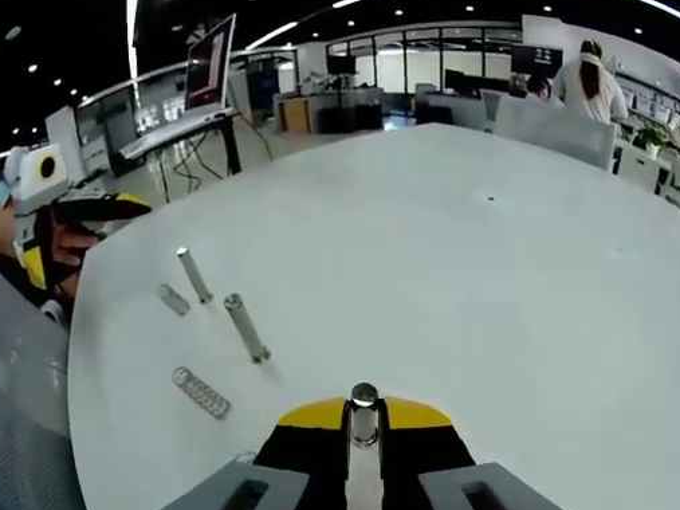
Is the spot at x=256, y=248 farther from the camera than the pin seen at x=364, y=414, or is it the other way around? the spot at x=256, y=248
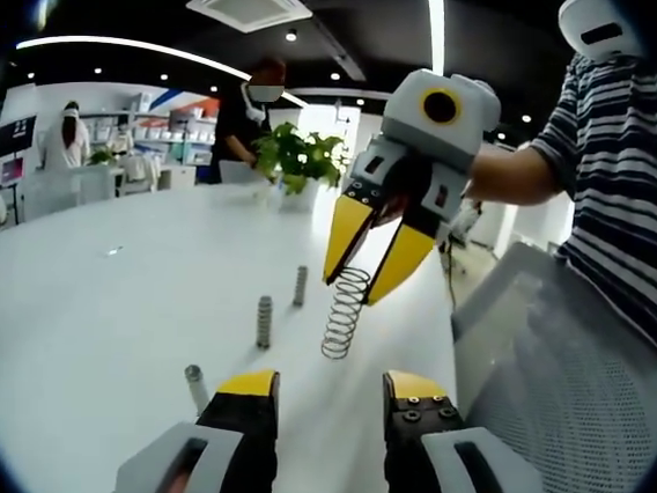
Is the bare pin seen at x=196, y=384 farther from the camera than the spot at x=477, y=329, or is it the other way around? the spot at x=477, y=329
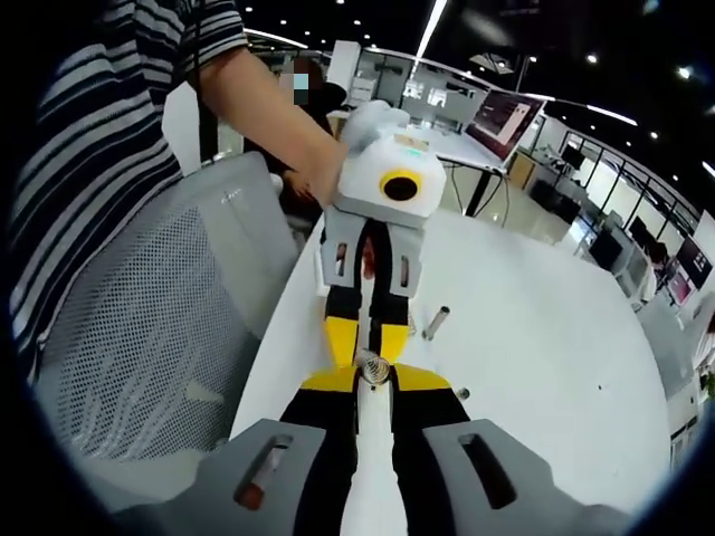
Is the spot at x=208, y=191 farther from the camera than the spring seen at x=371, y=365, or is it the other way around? the spot at x=208, y=191
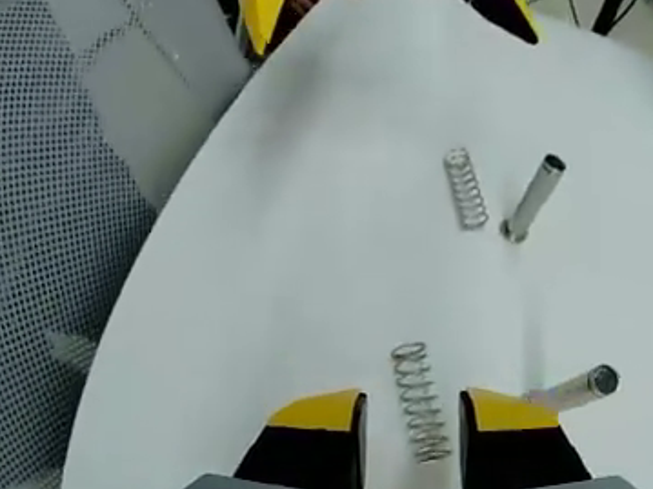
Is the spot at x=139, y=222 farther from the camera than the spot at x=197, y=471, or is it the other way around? the spot at x=139, y=222
